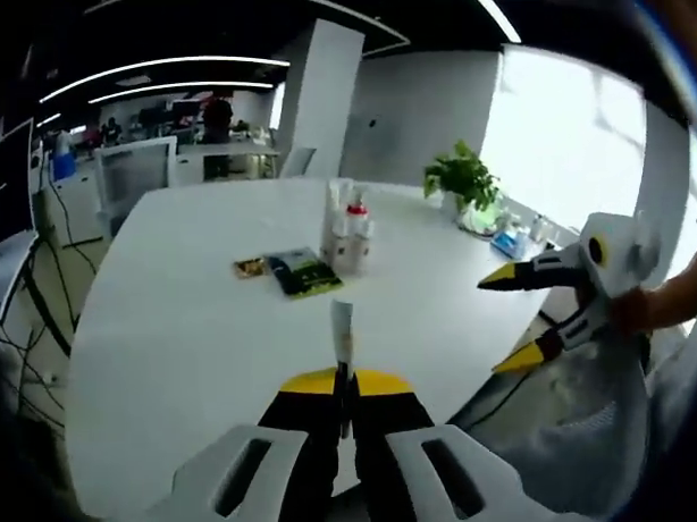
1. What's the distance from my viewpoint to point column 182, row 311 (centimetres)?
roughly 31.2 cm
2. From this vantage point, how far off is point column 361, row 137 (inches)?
roughly 134.5 in
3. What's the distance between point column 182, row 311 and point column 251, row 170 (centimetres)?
roughly 410.8 cm
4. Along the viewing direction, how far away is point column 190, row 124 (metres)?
roughly 3.323 m
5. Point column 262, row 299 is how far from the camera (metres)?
roughly 0.384 m
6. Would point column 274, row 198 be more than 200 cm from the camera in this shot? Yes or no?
no
